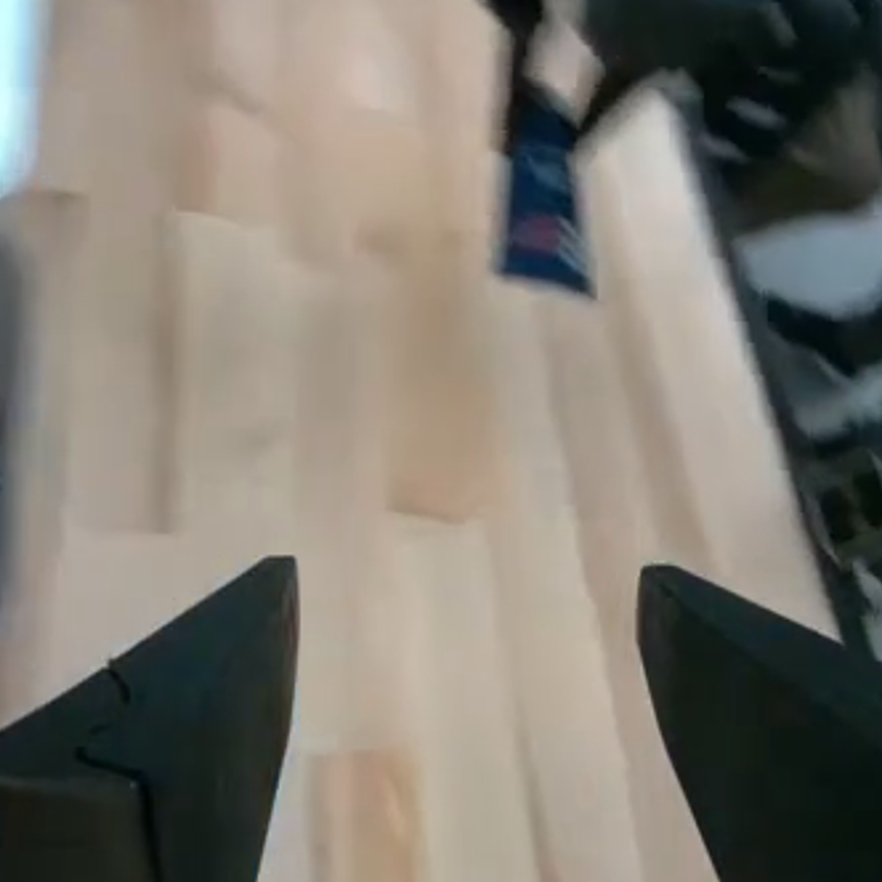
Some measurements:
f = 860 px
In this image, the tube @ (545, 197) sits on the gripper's right.
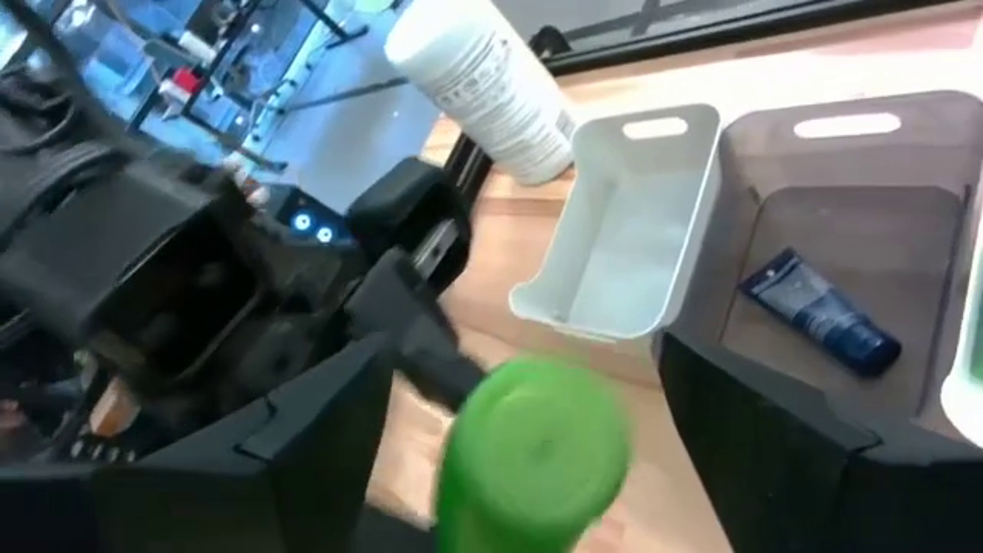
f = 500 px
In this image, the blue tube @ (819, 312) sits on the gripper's right.
